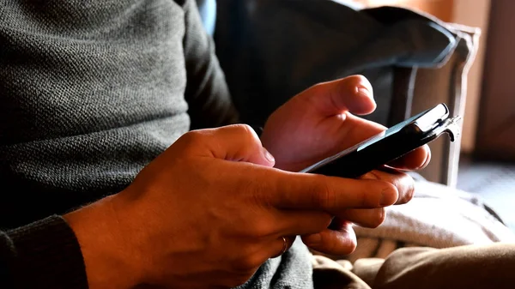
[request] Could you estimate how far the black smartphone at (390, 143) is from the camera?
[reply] 566 millimeters
